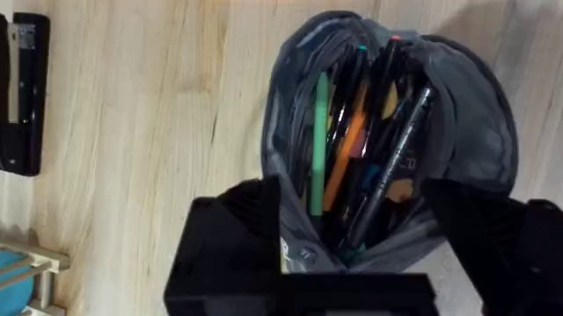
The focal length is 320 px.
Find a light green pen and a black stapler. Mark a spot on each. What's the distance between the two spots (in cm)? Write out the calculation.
Light green pen: at (318, 132), depth ≈ 25.0 cm
Black stapler: at (21, 92), depth ≈ 36.1 cm
Offset in the image plane ≈ 32.6 cm
Depth offset = 36.1 − 25.0 = 11.1 cm
Distance = √(offset in the image plane² + depth offset²) = √(32.6² + 11.1²) = 34.4 cm
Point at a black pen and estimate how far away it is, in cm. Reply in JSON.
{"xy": [390, 168], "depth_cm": 24.7}
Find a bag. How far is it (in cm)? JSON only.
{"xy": [476, 123], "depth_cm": 19.7}
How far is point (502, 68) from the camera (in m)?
0.249
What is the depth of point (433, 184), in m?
0.192
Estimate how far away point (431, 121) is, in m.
0.238
